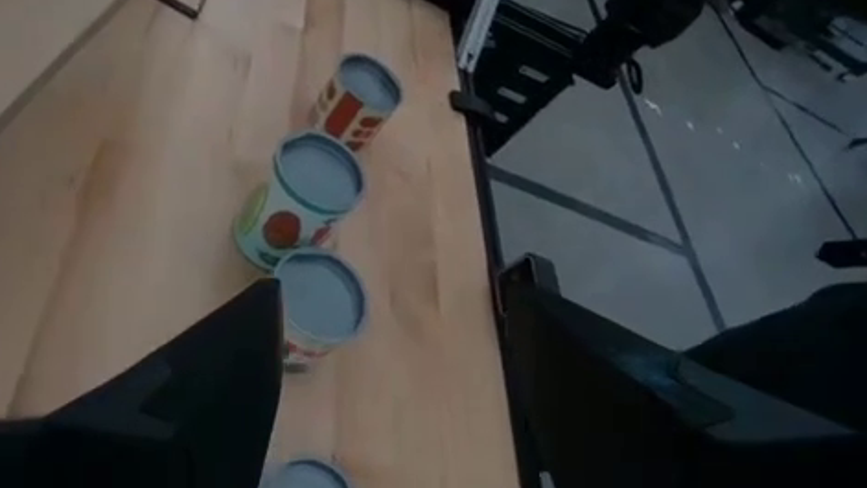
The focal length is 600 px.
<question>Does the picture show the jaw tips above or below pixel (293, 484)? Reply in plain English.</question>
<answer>The jaw tips appear above pixel (293, 484) in the picture.</answer>
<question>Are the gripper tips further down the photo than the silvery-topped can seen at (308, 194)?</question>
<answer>Yes.</answer>
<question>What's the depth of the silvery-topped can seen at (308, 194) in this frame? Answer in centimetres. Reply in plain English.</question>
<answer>It's about 37.2 cm away.</answer>
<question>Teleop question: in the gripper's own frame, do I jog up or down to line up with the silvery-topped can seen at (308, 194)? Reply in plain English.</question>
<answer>Go down.</answer>
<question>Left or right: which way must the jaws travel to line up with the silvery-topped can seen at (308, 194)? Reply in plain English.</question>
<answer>Easy: left.</answer>
